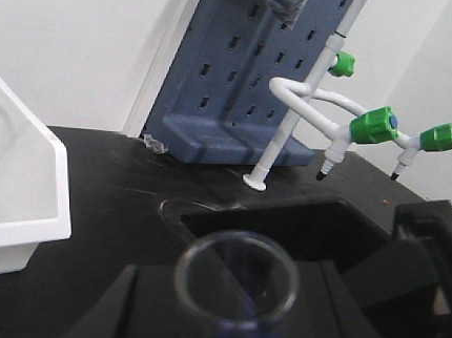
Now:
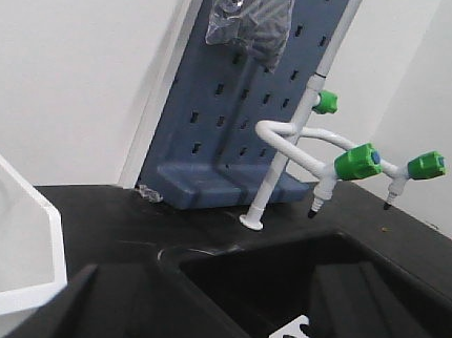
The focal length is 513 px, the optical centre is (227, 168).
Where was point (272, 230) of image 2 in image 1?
[275, 192]
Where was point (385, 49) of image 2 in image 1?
[404, 18]
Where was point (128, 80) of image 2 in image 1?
[141, 22]
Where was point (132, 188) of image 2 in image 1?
[137, 137]
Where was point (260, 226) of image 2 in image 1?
[263, 187]
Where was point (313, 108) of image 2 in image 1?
[329, 69]
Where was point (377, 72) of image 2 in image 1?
[394, 42]
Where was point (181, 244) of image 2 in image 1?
[184, 196]
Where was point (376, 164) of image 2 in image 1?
[394, 128]
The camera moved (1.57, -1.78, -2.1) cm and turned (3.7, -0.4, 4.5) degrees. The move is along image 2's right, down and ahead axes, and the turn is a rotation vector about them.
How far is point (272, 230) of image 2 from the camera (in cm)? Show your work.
Same point in image 1: (275, 192)
Lens distortion: small
With the camera's turn undone = (275, 192) rotated by (-3.7, 0.4, -4.5) degrees = (282, 221)
Parallax in x = 282 − 272 = 10 px
Pixels from centre = 282 − 227 = 55 px
Depth = (focal length × move right − pixels from centre × move ahead) / parallax = (513 × 1.57 − 55 × (-2.1)) / 10 = (805.41 − (-115.5)) / 10 = 920.91 / 10 = 92.1 cm
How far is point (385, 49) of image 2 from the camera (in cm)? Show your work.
Same point in image 1: (404, 18)
Lens distortion: small
With the camera's turn undone = (404, 18) rotated by (-3.7, 0.4, -4.5) degrees = (394, 40)
Parallax in x = 394 − 385 = 9 px, too small to triangulate
Depth ≈ 127.1 cm
